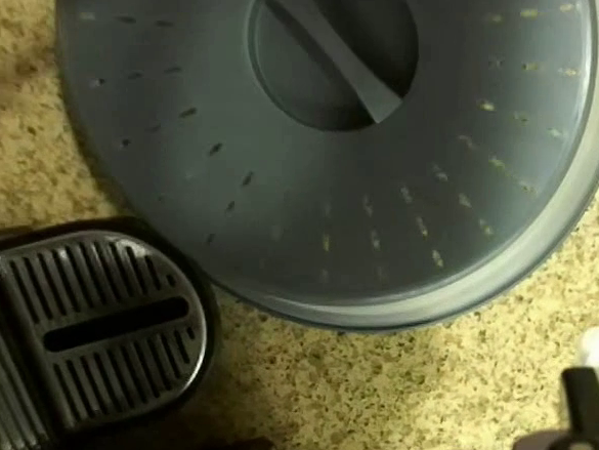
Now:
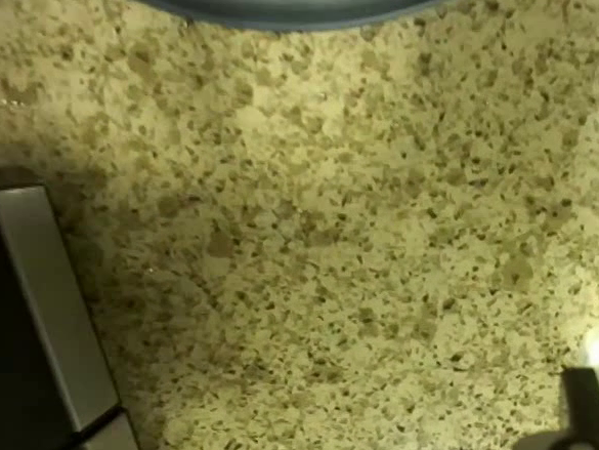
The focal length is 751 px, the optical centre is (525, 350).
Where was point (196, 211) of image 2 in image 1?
[353, 438]
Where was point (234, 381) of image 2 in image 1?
out of view
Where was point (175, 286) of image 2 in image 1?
out of view
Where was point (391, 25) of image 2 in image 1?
[460, 317]
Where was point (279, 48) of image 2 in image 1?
[395, 340]
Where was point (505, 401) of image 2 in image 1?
out of view
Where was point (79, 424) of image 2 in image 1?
out of view
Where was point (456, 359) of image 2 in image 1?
out of view
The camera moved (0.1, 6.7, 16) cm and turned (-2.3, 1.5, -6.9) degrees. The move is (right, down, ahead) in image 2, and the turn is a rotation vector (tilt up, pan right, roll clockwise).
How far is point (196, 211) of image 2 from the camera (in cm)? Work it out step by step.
Match in image 1: (353, 438)
Lens distortion: small
Corrected for the turn = (353, 438) rotated by (2.3, -1.5, 6.9) degrees = (325, 386)
Disparity in y = 386 - 211 = 175 px
Pixels from centre = 386 - 350 = 36 px
Depth = (focal length * move down - pixels from centre * move ahead) / disparity = (751 * 6.7 - 36 * 16) / 175 = (5031.7 - 576) / 175 = 4455.7 / 175 = 25.5 cm
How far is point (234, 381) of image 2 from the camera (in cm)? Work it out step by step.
Match in image 1: out of view, so can't triangulate
Depth by eye ≈ 27.3 cm
